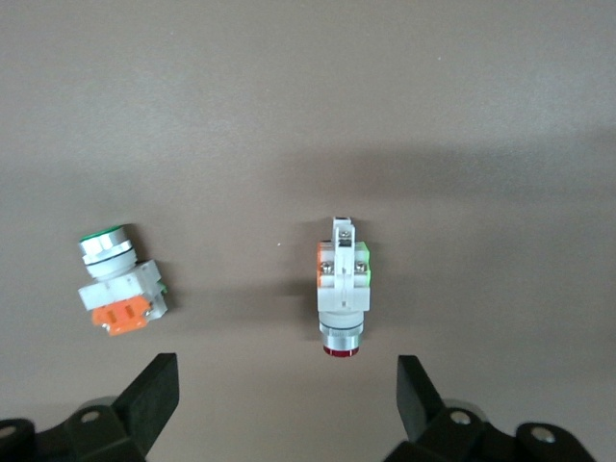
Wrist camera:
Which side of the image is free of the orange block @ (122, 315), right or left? right
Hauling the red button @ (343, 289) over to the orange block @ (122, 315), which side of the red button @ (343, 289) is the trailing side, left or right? right
